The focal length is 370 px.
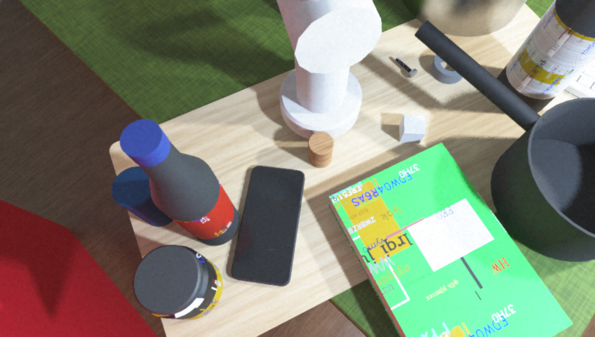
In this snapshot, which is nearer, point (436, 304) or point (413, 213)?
point (436, 304)

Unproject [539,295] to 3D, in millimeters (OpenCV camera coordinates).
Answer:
(260, 136, 401)

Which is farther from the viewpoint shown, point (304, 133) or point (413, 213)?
point (304, 133)

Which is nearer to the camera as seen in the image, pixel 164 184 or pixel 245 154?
pixel 164 184

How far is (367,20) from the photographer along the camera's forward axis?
0.337 meters

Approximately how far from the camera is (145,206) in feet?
1.338

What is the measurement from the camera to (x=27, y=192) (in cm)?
123.9

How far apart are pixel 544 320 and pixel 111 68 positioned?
2.158ft

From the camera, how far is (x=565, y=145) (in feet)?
1.638

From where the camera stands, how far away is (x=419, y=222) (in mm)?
436

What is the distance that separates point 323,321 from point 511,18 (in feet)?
2.814

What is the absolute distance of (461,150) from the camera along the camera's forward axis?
505mm

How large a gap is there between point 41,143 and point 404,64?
1298mm

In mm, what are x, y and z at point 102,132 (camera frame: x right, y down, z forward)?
(-688, -127, 1320)

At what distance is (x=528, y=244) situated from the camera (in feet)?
1.472

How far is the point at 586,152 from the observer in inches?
19.46

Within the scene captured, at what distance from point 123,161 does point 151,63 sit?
16.7 centimetres
